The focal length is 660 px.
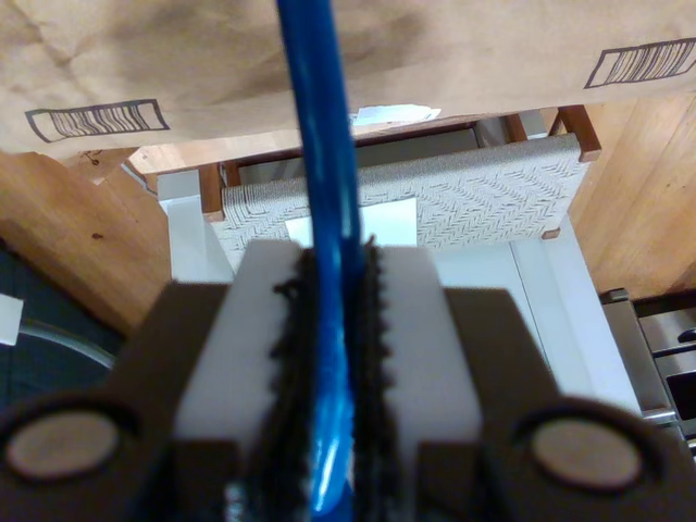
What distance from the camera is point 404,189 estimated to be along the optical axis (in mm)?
1396

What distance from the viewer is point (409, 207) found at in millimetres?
1467

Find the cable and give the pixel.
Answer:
(327,250)

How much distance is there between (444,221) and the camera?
1.505 m

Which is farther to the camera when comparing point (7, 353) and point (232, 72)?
point (7, 353)

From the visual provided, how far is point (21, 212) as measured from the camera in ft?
5.710

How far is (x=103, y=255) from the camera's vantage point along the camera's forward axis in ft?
6.519

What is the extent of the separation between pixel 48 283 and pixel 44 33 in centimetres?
188.0

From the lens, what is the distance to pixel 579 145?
4.104ft

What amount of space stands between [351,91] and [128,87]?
0.396 ft

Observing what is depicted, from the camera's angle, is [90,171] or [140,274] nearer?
[90,171]

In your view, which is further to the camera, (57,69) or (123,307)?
(123,307)

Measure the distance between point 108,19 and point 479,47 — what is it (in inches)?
7.59

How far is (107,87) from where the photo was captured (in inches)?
13.50

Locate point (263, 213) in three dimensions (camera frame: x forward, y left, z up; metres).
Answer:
(1.380, 0.192, 0.094)

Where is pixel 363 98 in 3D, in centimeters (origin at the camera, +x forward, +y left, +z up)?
(38.8, -0.5, 9.4)

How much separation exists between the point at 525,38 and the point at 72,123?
0.252 metres

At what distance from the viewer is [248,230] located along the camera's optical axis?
1428 millimetres
